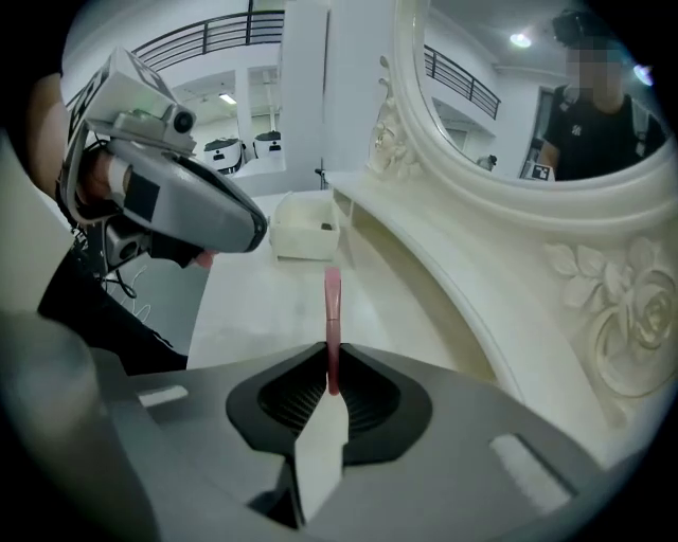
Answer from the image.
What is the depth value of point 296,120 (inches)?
about 29.5 in
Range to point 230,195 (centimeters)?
about 8.4 cm
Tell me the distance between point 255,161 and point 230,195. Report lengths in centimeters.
about 178.1 cm
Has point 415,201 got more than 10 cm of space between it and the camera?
yes
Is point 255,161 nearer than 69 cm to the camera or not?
no
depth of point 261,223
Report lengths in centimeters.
about 8.0 cm
